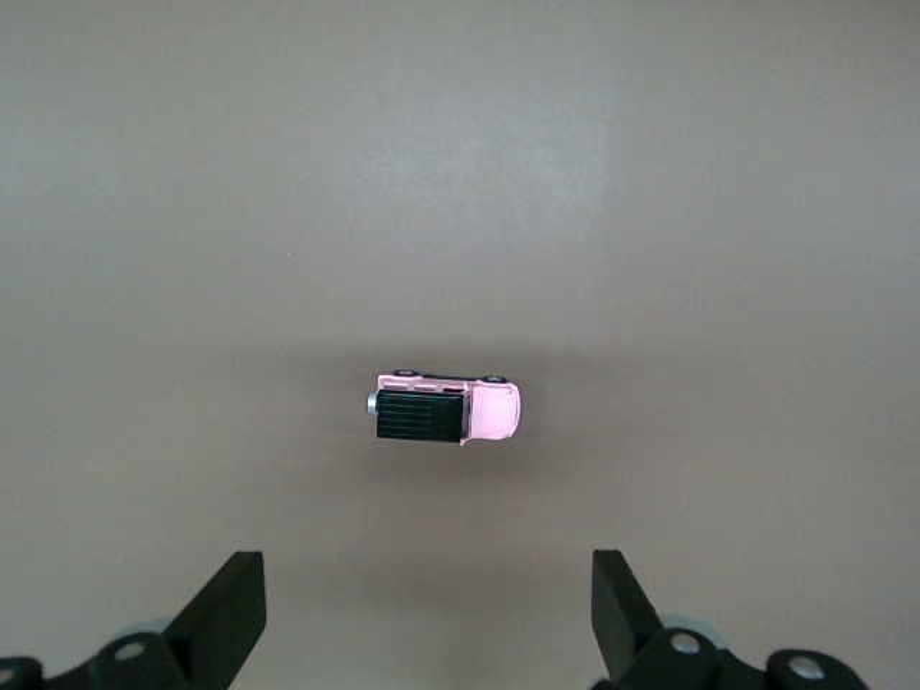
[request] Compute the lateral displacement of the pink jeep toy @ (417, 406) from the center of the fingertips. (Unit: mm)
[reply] I'd say 28 mm left.
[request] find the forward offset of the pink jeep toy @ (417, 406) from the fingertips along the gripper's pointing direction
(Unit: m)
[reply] About 0.290 m.
